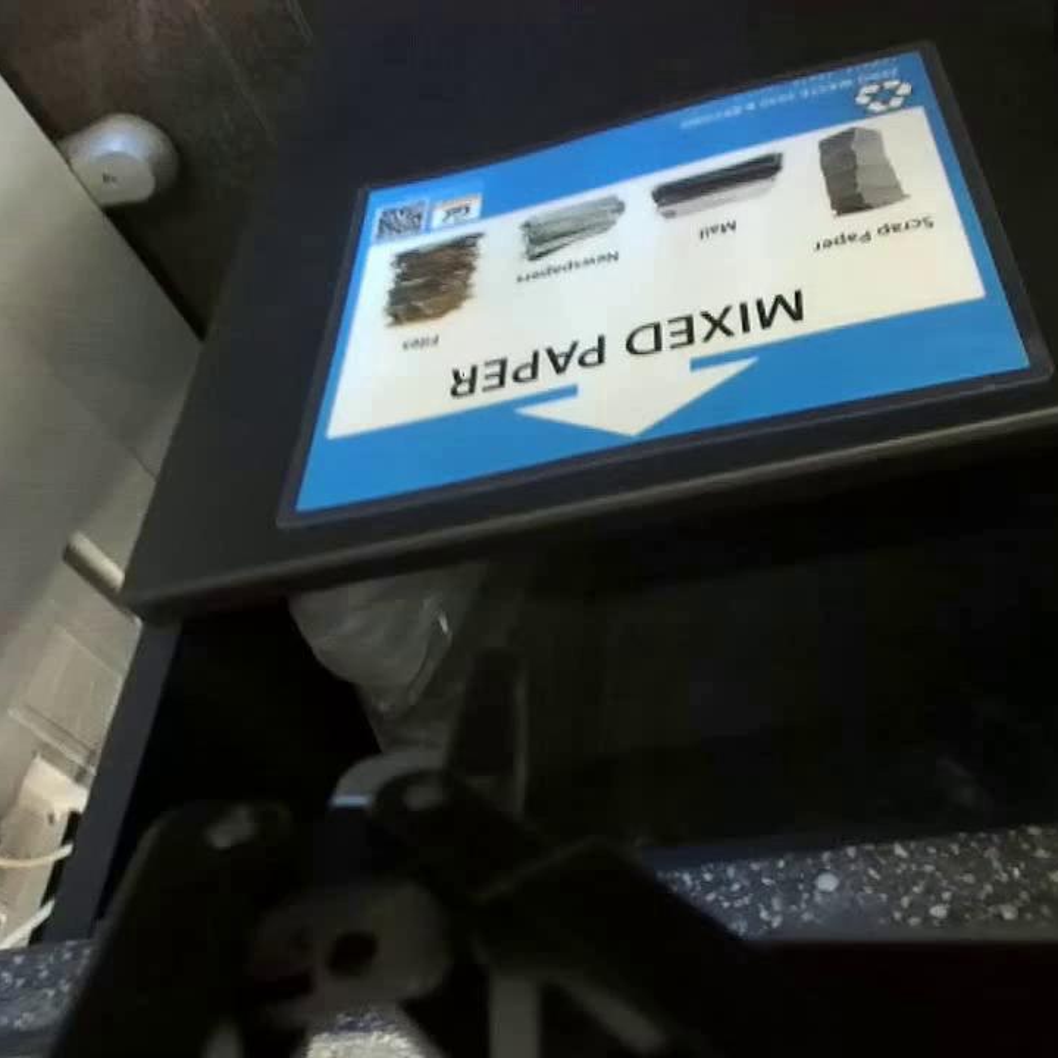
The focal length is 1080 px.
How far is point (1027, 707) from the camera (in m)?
0.688
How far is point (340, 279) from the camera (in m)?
0.521
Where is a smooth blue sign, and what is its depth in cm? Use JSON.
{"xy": [858, 362], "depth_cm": 39.0}
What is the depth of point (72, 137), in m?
1.002
